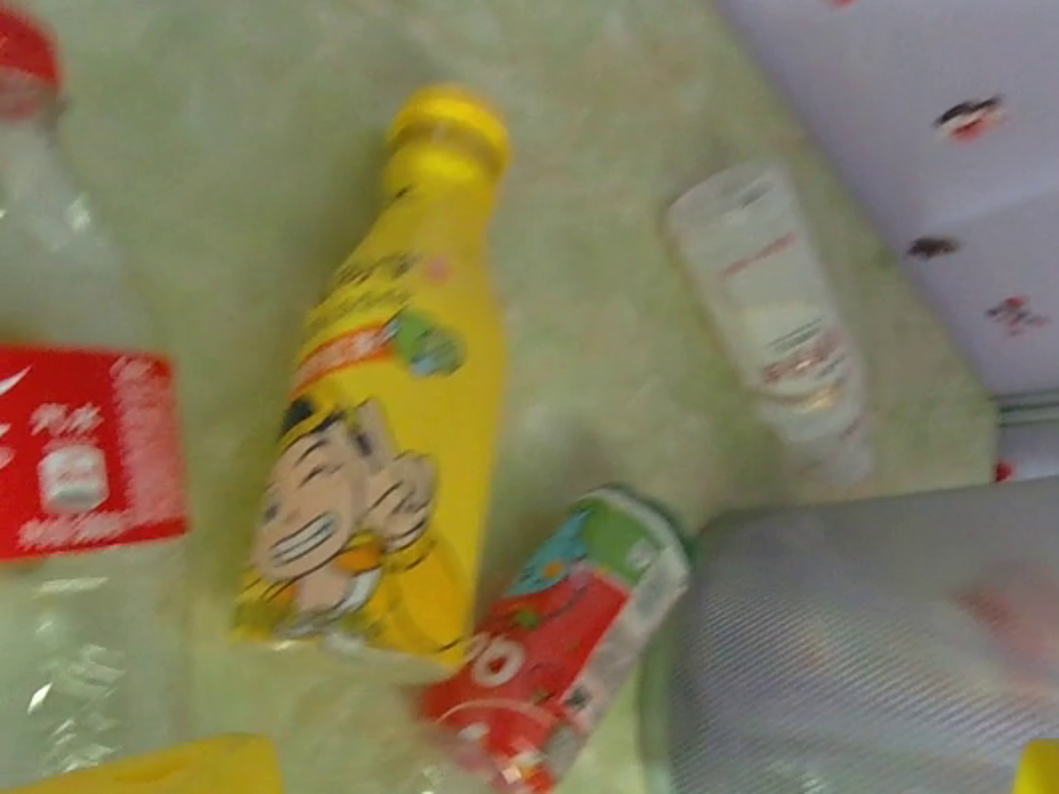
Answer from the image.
Prompt: Hey, the place where the yellow bottle at 386,482 is: how would the red-label bottle at 79,458 have to move to get there, in the camera's left/right, up/down and forward/back?
Response: Right: 5.2 cm / down: 0.5 cm / forward: 5.0 cm.

Prompt: Does the yellow bottle at 386,482 have a width larger than 4.5 cm?
Response: Yes.

